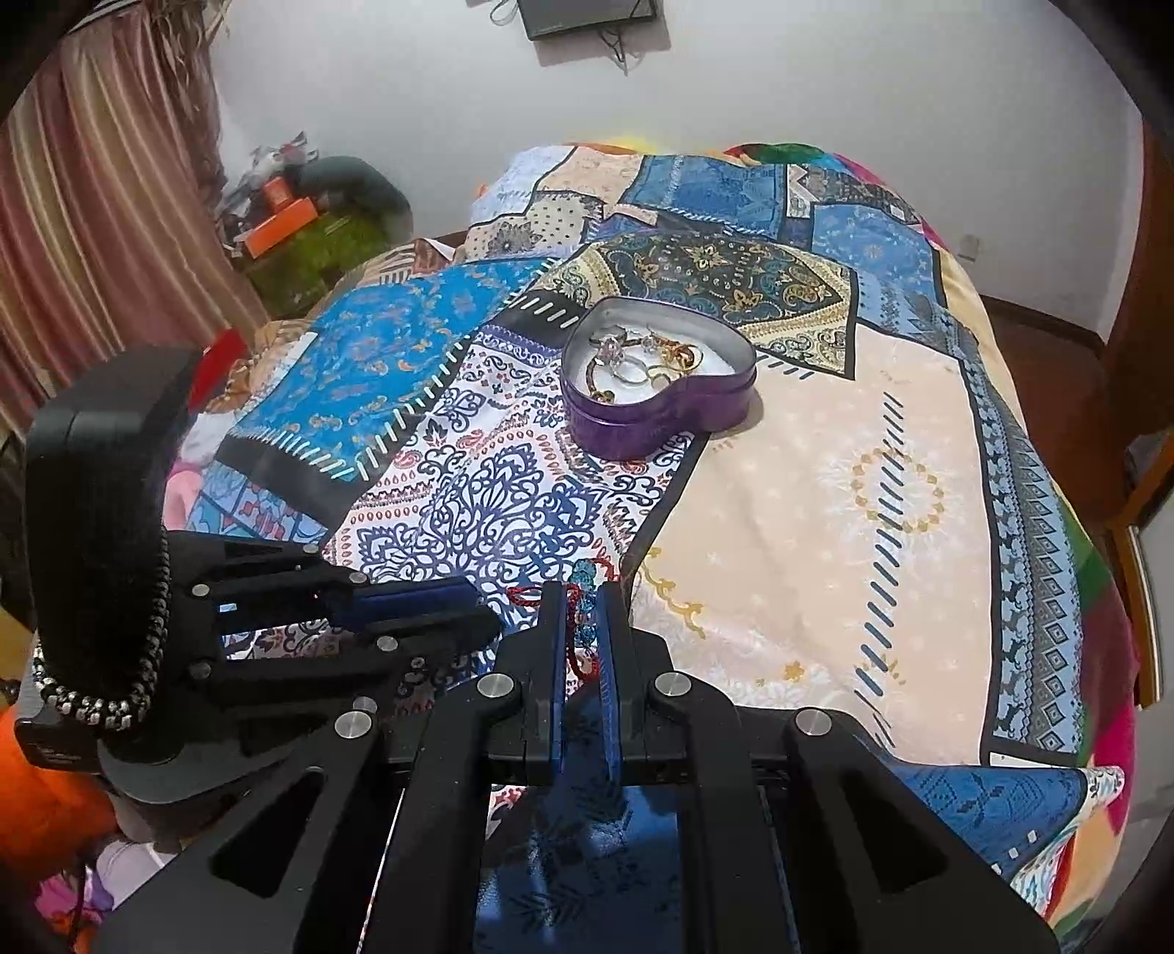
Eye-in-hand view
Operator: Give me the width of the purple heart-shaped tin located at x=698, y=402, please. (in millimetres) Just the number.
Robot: 94
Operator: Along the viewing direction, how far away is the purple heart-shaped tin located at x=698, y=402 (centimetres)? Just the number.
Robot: 20.8
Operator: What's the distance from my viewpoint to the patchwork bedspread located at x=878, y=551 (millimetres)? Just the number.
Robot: 164
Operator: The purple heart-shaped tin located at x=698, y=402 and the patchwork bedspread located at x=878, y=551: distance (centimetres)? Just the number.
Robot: 11.0
